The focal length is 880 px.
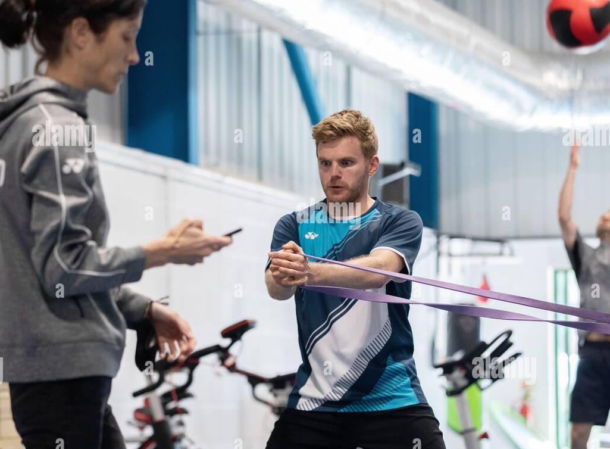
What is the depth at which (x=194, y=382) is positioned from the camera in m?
5.75

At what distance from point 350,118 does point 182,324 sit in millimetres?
730

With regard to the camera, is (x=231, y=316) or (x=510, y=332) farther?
(x=231, y=316)

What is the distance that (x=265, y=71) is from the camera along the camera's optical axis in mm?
8010

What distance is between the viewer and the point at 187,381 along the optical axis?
534 cm

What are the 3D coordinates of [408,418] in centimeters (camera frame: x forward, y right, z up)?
(216, 26, -48)

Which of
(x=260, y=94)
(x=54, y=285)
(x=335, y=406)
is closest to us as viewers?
(x=54, y=285)

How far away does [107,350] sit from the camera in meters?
1.75

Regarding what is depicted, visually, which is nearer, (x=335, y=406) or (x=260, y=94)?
(x=335, y=406)

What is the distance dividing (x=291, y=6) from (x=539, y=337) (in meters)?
5.33

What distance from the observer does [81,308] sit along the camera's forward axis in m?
1.75

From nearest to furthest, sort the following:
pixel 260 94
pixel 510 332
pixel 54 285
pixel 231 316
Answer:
1. pixel 54 285
2. pixel 510 332
3. pixel 231 316
4. pixel 260 94

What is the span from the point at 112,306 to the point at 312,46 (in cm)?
449

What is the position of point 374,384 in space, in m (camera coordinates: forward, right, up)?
(2.19, 0.17, -0.40)

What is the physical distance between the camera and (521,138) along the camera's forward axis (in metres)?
10.1

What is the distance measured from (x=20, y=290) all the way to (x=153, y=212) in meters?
3.87

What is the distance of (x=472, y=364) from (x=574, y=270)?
1.89 meters

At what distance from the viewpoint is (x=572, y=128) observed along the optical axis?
27.0ft

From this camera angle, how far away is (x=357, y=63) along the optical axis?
631 cm

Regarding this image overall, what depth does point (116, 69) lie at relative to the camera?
6.07ft

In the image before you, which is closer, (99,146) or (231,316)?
(99,146)

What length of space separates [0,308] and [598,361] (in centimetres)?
343

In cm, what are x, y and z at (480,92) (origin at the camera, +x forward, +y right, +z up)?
(741, 149, 112)
